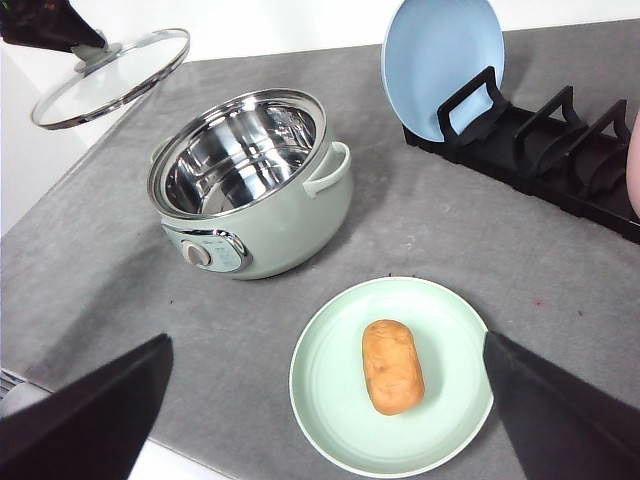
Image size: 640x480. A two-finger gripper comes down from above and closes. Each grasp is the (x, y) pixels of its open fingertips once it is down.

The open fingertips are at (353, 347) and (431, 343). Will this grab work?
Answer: Yes

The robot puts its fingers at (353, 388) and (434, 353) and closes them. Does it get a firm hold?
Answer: Yes

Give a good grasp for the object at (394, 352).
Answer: [[358, 375], [431, 361]]

